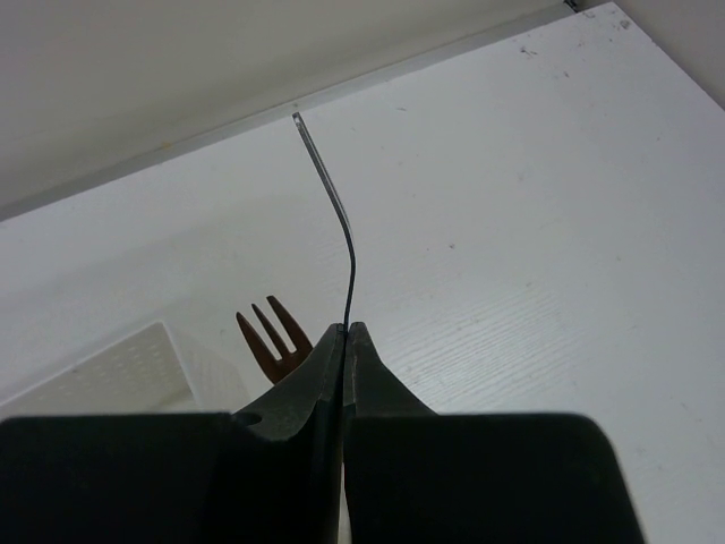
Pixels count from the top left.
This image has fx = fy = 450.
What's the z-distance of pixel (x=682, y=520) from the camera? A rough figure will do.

25cm

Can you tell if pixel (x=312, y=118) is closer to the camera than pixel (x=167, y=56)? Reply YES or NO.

NO

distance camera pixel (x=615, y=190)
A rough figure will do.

34cm

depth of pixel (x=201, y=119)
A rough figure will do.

39cm

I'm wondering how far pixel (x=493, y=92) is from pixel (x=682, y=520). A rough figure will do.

33cm

